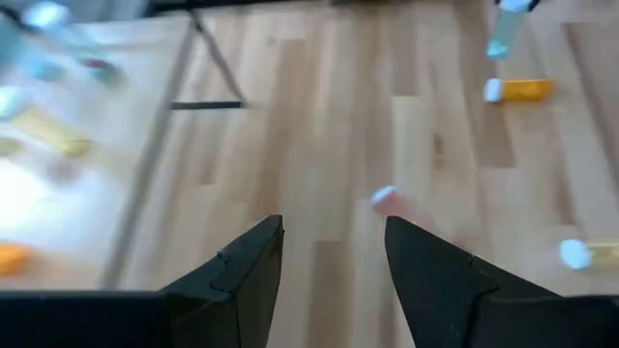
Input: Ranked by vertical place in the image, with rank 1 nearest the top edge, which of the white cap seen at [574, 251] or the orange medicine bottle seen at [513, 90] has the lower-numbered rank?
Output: the orange medicine bottle
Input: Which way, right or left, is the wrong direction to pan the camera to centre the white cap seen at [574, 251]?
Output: left
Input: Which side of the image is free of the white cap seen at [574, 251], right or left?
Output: left
